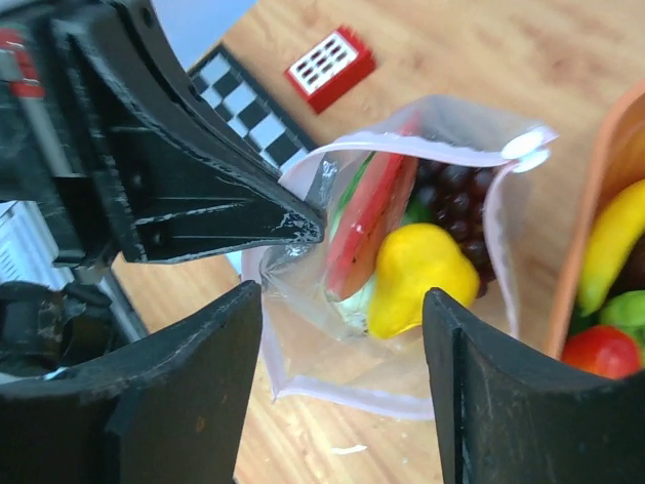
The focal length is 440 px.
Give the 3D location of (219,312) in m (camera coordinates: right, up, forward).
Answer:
(-0.026, -0.018, 0.115)

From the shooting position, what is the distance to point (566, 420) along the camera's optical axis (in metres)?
0.046

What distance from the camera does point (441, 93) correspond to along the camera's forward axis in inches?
19.70

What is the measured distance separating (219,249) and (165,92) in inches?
2.77

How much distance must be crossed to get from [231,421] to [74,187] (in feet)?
0.364

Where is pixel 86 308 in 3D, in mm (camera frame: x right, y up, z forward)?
(-281, -79, 549)

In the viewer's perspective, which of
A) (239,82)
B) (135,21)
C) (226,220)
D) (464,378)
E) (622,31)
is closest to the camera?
(464,378)

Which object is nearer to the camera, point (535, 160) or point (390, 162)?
point (535, 160)

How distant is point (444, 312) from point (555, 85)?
445mm

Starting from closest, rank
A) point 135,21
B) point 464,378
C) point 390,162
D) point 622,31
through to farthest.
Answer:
point 464,378 < point 135,21 < point 390,162 < point 622,31

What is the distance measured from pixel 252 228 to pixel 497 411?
0.151 m

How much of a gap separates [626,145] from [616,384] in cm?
32.6

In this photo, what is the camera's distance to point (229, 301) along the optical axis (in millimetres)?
125

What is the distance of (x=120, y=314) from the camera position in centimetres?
57.2

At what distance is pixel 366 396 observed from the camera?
0.233 metres

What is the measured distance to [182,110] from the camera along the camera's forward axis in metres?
0.174

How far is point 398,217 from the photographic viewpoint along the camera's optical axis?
0.328m

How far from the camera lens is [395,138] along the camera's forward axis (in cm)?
18.2

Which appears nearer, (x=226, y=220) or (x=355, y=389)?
(x=226, y=220)

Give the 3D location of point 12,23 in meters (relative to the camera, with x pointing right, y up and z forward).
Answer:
(-0.088, 0.063, 0.132)

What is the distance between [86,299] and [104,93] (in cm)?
47.7

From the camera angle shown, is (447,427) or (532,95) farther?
(532,95)

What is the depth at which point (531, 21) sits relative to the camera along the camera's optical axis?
0.486 metres
